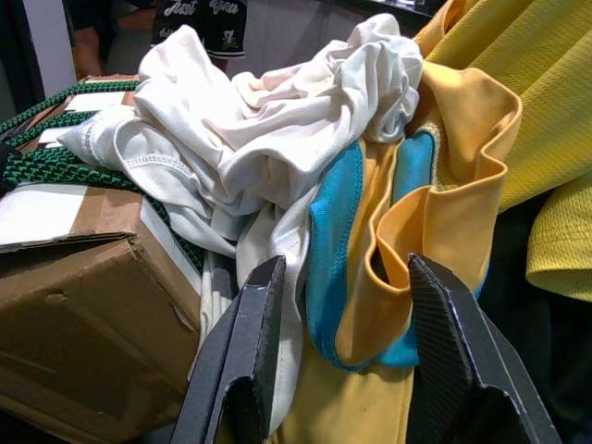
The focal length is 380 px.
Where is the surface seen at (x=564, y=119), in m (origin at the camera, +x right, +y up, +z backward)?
(0.106, 0.040, -0.150)

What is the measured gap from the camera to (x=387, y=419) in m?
0.158

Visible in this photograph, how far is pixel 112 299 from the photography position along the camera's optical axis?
154 millimetres

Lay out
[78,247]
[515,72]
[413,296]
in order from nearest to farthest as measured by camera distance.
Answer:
1. [413,296]
2. [78,247]
3. [515,72]

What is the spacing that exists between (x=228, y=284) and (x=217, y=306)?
0.045ft

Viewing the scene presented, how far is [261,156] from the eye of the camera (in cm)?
16.3

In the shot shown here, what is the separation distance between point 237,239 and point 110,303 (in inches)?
2.54

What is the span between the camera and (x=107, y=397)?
19.7 cm

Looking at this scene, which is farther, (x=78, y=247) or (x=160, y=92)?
(x=160, y=92)

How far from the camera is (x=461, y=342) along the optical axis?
0.240ft

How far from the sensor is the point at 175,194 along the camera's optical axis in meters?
0.177

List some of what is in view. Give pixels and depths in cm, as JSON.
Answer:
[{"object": "white garment", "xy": [268, 120], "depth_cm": 17.4}, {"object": "cardboard box", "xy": [82, 305], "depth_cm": 15.0}]

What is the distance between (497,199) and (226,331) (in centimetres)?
9.3

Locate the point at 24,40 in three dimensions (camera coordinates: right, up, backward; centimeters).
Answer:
(-53.1, 34.6, -72.5)

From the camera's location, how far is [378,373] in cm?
16.4

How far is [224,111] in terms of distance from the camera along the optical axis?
20.3 centimetres

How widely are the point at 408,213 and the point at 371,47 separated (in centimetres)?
7.6

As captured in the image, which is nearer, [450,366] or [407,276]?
[450,366]
